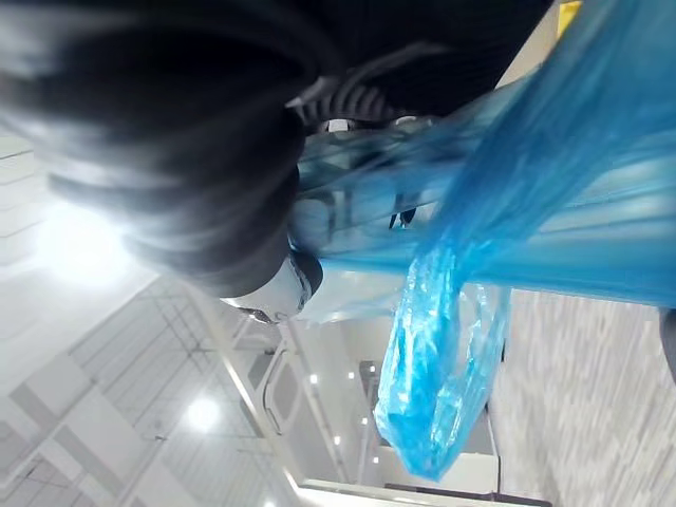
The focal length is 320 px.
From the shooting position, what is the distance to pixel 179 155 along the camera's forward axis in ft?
0.133

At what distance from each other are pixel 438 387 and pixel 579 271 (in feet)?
0.231

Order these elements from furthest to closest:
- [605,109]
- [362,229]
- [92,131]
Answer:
[362,229]
[605,109]
[92,131]

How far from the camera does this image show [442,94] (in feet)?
0.270

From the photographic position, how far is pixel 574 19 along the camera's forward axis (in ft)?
0.292

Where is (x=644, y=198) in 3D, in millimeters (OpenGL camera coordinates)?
(80, 16, -80)

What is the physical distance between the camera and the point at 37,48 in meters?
0.032

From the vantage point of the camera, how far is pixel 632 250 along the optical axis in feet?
0.261

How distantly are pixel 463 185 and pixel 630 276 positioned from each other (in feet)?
0.152

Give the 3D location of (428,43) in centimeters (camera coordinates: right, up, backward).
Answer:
(2.2, 4.8, -7.1)

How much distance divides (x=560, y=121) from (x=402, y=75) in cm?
3.7

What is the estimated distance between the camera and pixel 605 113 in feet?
0.230

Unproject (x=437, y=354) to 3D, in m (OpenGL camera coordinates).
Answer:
(0.031, -0.027, -0.092)

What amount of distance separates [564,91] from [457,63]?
0.025 metres

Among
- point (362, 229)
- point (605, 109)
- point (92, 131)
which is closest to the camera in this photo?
point (92, 131)

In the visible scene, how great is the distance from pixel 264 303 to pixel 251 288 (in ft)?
0.046

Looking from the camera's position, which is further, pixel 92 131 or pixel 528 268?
pixel 528 268

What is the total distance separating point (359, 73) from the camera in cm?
6.9

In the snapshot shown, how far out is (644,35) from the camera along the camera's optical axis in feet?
0.287

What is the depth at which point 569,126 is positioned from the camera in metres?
0.072

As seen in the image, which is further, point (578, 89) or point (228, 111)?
point (578, 89)

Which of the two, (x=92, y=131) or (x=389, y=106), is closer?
(x=92, y=131)

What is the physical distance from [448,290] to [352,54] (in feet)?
0.207
